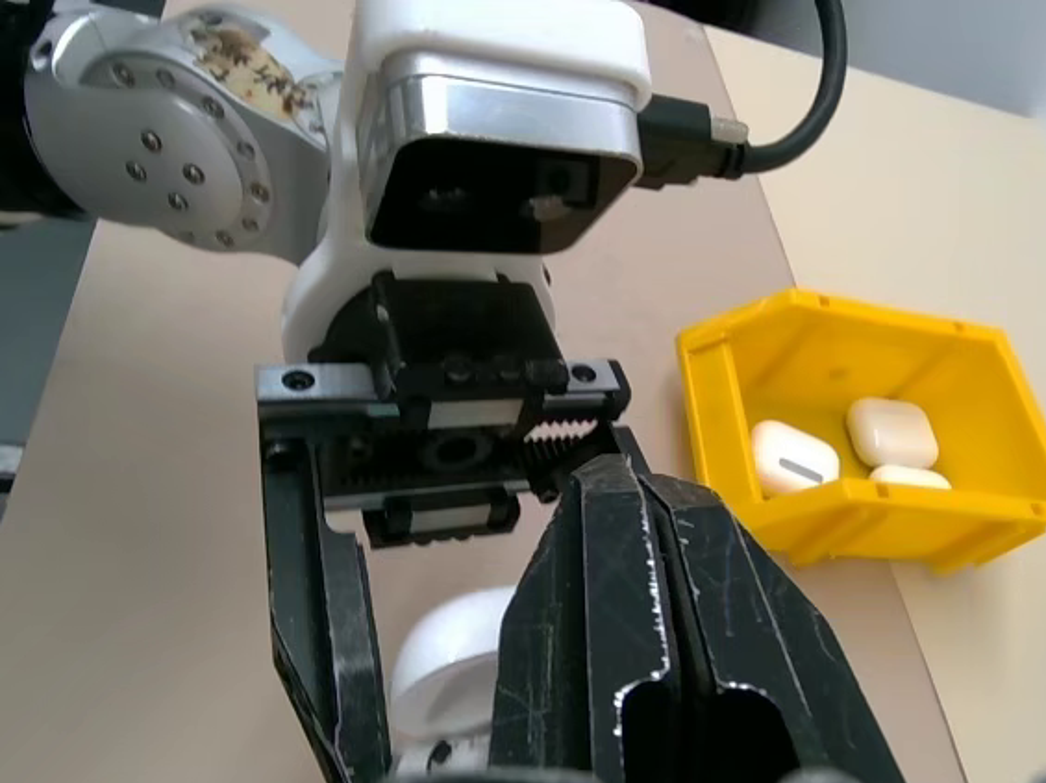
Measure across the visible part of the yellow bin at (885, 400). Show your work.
Physical size ≈ 12.6 cm
Edges: (877, 558), (890, 310)
Size in pixels = √((890 - 877)² + (558 - 310)²) = 248 px
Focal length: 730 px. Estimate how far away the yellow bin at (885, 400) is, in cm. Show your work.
Depth = focal length · physical size / size in pixels = 730 · 12.6 / 248 = 37.1 cm
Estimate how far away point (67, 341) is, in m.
0.301
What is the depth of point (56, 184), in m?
0.206
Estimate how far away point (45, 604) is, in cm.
25.1
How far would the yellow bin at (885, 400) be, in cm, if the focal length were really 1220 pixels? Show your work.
Depth = focal length · physical size / size in pixels = 1220 · 12.6 / 248 = 62.0 cm
